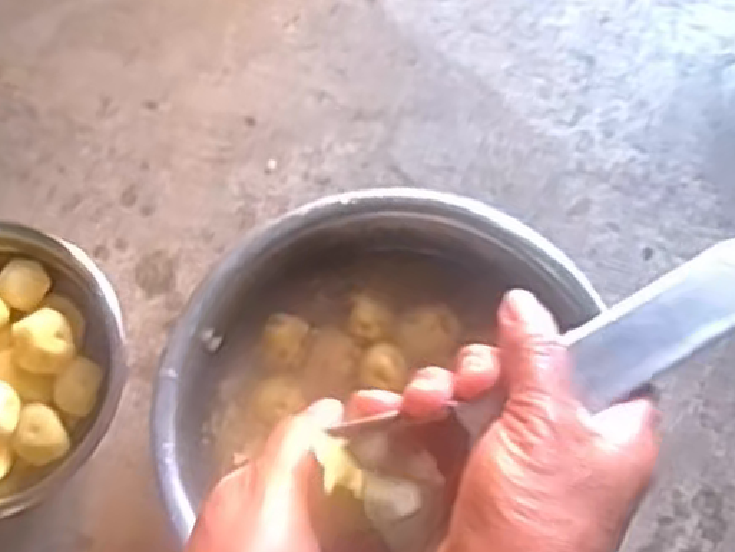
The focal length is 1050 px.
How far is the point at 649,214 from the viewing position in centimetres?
77.9

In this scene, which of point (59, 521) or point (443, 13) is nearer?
point (59, 521)

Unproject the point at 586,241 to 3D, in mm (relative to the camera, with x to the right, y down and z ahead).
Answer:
(157, -25, 771)

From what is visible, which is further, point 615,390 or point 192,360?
point 192,360

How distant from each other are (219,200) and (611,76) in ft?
1.027

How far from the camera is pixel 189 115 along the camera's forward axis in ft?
2.620

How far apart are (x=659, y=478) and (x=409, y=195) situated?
25.8cm

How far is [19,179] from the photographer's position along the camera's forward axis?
774 mm

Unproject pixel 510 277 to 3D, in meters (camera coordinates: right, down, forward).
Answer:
(0.095, 0.001, 0.710)

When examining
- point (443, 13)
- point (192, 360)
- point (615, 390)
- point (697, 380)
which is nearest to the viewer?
point (615, 390)

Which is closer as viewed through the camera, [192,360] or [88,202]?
[192,360]

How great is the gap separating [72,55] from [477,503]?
23.05 inches

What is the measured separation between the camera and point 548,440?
14.25 inches

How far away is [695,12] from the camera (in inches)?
33.14

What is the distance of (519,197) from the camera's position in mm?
785

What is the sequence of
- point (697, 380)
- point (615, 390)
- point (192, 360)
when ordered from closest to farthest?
1. point (615, 390)
2. point (192, 360)
3. point (697, 380)

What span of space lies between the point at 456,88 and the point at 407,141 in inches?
2.34

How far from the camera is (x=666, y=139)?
80.2 centimetres

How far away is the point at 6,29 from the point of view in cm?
81.9

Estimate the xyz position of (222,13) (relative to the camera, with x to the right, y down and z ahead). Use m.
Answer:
(-0.114, -0.206, 0.827)

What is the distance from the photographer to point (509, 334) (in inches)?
15.45

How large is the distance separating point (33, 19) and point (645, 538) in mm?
597

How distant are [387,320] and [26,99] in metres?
0.332
